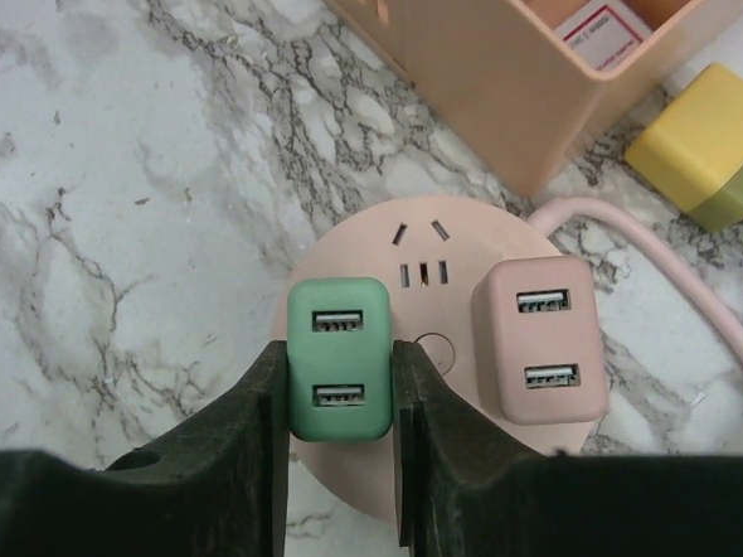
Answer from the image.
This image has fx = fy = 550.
### In Hebrew reading order, which of the yellow plug at column 722, row 149 or the teal plug at column 335, row 306 would be read last?
the teal plug

### If this photo were cropped to just its left half, would most of the yellow plug at column 722, row 149 survive the crop?
no

